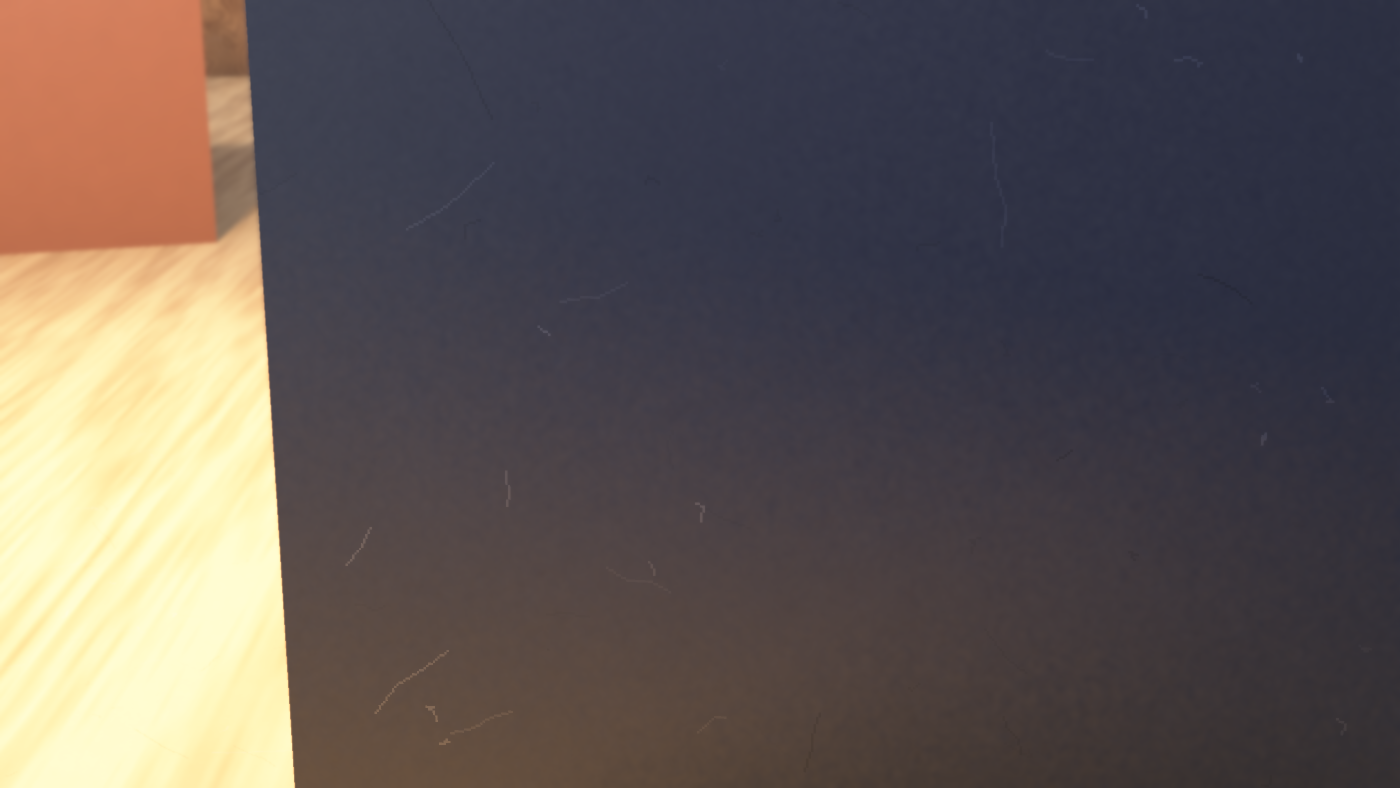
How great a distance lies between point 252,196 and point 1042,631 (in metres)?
0.804

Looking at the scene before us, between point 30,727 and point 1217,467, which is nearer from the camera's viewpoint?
point 1217,467

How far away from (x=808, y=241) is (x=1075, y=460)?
45 mm

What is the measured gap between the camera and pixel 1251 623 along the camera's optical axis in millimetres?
263

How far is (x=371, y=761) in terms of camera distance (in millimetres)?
289

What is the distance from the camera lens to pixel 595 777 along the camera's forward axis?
0.284 meters

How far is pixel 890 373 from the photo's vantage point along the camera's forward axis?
10.33 inches

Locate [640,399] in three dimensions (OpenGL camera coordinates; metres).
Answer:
(-0.008, -0.001, -0.269)

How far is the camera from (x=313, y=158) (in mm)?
268

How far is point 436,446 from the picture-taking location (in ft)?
0.904

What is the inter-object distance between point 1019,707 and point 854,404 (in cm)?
4.8

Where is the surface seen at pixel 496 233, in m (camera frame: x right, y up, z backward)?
(-0.027, 0.022, -0.267)

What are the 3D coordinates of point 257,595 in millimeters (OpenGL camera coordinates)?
(-97, -44, -434)

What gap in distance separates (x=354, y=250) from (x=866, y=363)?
0.234 ft

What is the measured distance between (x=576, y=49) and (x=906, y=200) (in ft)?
0.155

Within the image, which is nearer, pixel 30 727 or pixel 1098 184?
pixel 1098 184

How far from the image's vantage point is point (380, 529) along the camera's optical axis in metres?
0.280

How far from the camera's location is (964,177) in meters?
0.255

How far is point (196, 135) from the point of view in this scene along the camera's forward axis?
0.864m

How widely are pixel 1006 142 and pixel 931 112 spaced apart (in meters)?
0.010
